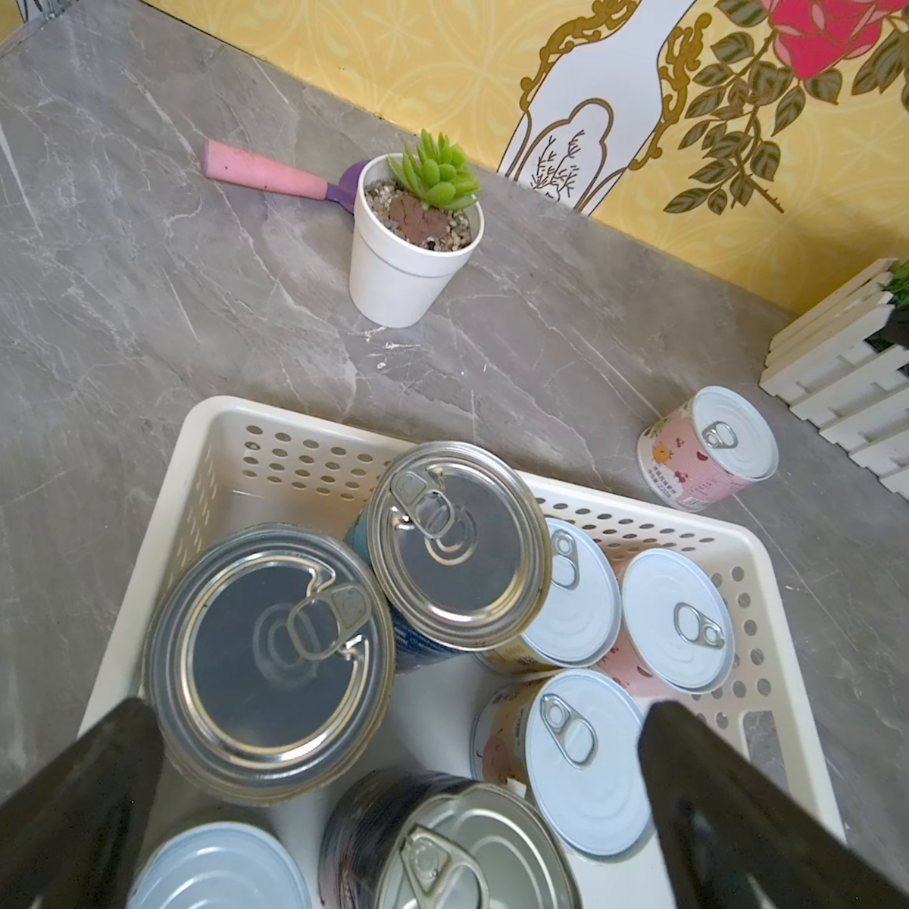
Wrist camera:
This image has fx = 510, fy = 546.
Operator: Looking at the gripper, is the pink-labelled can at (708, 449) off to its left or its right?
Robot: Right
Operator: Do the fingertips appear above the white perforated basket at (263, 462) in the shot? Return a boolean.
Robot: False
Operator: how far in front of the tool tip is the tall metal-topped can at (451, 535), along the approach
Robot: Around 11.7 cm
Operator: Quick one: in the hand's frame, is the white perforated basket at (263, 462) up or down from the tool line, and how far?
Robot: 4.8 cm down
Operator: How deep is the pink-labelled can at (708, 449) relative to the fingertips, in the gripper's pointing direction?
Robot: Around 26.3 cm
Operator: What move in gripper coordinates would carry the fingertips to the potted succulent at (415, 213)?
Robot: 1.7 cm right; 6.1 cm up; 31.6 cm forward
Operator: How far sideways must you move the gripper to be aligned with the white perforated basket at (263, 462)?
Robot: 7.0 cm left
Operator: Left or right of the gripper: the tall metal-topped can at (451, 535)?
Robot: Right
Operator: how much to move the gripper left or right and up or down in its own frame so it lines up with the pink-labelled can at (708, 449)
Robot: 23.0 cm right; 8.3 cm down
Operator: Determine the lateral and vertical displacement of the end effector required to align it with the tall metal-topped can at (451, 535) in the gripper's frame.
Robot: 2.6 cm right; 4.6 cm down
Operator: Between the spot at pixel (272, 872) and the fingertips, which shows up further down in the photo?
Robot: The spot at pixel (272, 872)
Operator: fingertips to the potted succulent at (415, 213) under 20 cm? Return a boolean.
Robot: False
